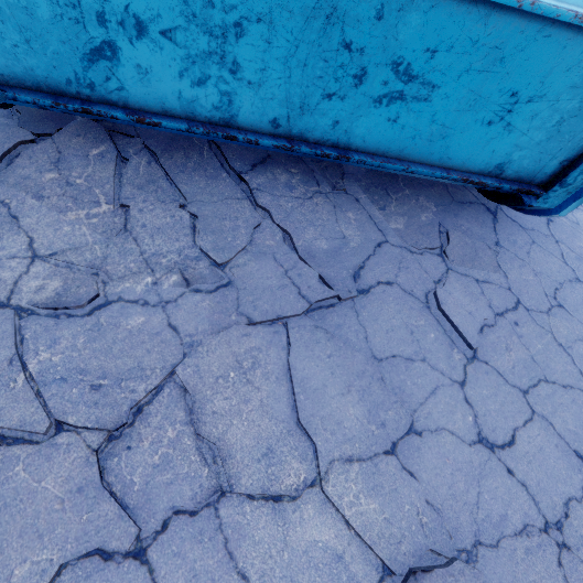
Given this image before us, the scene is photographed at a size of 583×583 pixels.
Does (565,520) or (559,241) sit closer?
(565,520)

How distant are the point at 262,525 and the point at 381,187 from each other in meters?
3.40

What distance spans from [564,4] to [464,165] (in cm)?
130

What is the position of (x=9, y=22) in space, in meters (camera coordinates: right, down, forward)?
(-1.87, -1.78, 2.14)

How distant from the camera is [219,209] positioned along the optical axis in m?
3.24

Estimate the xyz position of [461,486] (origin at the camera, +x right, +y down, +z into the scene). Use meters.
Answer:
(1.12, 1.29, 2.49)

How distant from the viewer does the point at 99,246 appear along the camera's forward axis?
2.73 meters

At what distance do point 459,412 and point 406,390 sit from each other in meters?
0.42

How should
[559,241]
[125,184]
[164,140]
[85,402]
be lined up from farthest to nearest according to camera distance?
1. [559,241]
2. [164,140]
3. [125,184]
4. [85,402]

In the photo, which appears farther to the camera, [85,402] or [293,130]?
[293,130]

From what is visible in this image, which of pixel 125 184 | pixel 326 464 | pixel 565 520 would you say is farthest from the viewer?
pixel 125 184

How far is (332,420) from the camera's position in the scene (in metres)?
2.46

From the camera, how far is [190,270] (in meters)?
2.83

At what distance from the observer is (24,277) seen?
8.11 feet

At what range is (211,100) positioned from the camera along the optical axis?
267 cm

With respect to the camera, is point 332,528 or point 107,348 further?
point 107,348

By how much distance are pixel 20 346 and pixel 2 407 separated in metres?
0.42

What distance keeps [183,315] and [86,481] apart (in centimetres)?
115

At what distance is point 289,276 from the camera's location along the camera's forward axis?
2.98m

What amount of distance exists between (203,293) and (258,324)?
503 mm

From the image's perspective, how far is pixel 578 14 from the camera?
216 cm

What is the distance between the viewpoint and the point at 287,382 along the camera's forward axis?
8.26 ft

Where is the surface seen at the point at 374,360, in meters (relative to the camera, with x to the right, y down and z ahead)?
(0.63, 0.53, 2.79)
